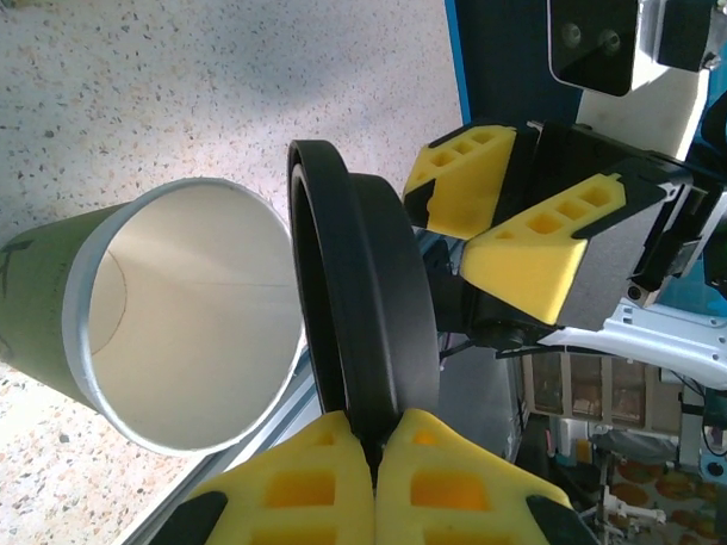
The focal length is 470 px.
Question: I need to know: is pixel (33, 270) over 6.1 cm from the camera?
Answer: Yes.

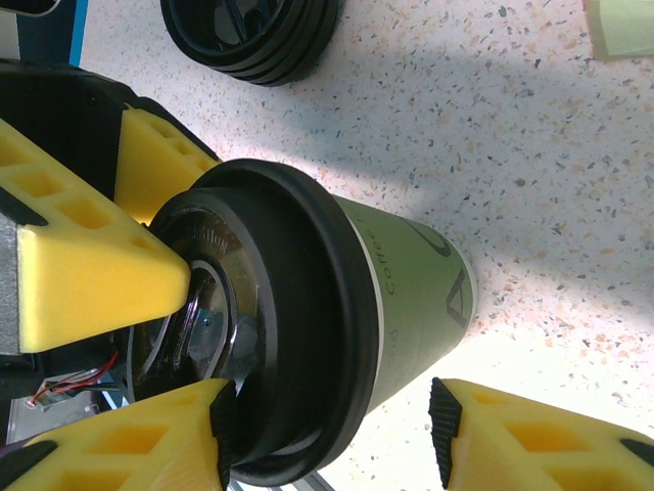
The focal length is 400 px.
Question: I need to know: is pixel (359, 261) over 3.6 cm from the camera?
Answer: Yes.

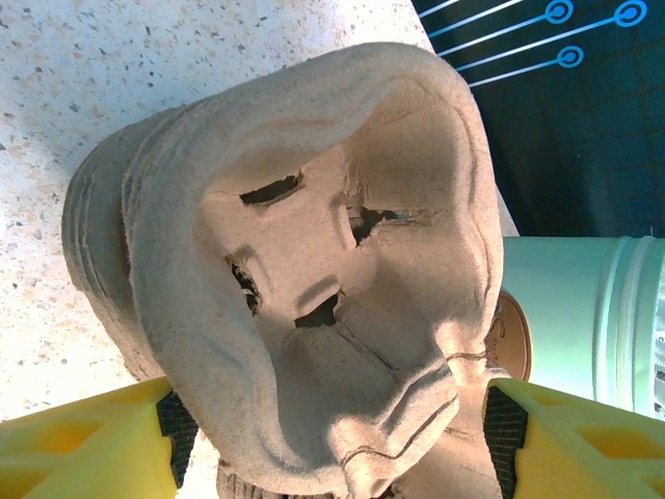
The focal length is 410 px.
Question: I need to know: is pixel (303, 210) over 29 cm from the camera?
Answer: No.

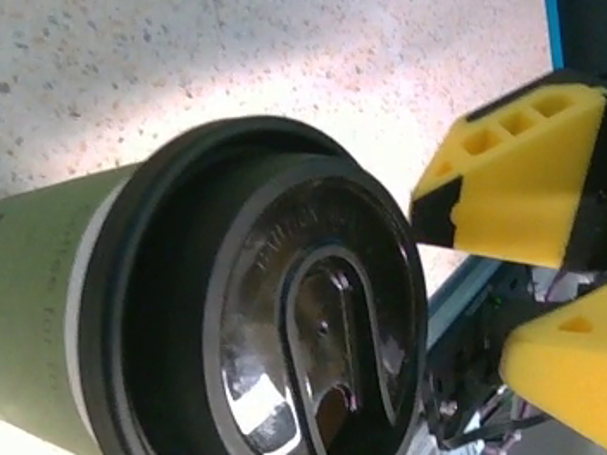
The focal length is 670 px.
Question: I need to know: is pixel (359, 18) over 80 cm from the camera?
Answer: No.

